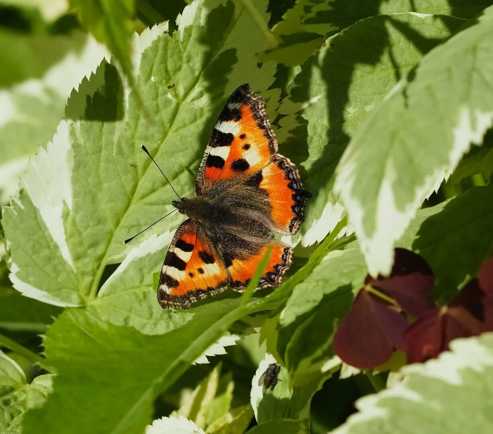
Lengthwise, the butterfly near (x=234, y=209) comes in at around 1.9 inches.
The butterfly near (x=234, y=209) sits 7.6 inches from the camera.
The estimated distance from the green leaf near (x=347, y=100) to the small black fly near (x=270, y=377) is 2.4 inches.
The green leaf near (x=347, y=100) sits 6.5 inches from the camera.
